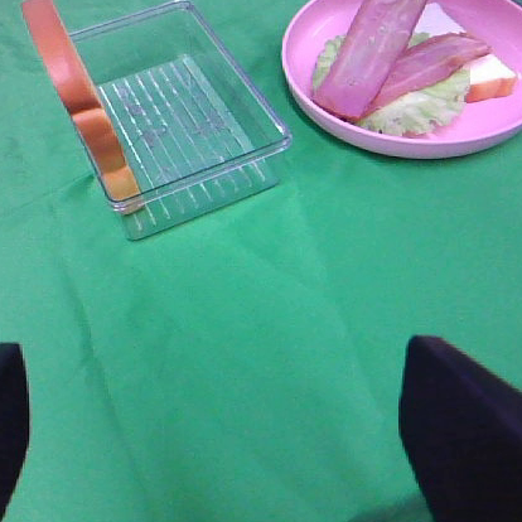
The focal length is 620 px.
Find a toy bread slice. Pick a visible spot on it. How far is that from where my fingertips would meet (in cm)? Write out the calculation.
Where the fingertips would meet: pixel (211, 383), depth ~ 12.1 cm
Toy bread slice: pixel (67, 71), depth ~ 36.3 cm
Ahead = object depth - fingertip depth = 36.3 - 12.1 = 24.2 cm
Right of the fingertips ~ -8.4 cm
Down from the fingertips ~ -11.8 cm
Total distance = sqrt(ahead**2 + right**2 + down**2) = sqrt(24.2**2 + (-8.4)**2 + (-11.8)**2) = 28.2 cm
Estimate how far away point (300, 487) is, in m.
0.333
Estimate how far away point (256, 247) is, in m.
0.427
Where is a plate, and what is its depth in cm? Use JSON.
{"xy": [518, 39], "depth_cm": 51.6}
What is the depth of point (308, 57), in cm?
52.9
